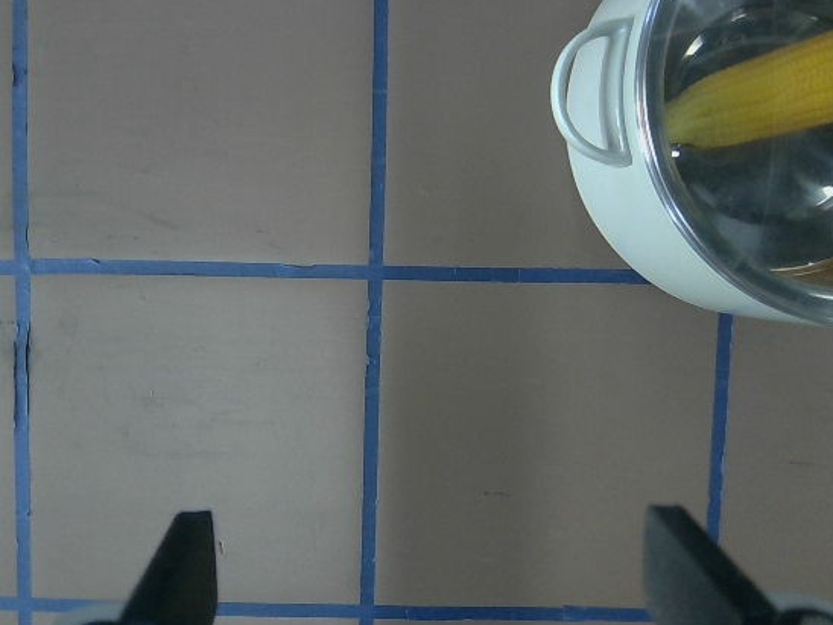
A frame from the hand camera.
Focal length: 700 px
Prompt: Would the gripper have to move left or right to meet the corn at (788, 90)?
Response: right

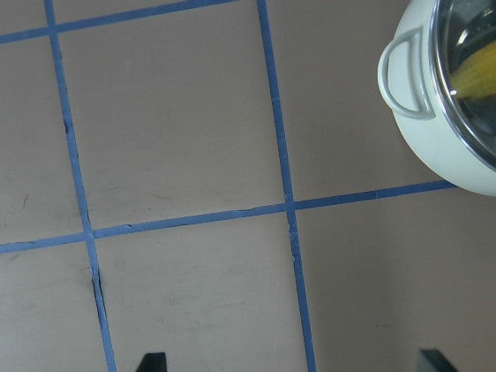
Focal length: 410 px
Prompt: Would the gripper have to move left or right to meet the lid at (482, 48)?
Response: right

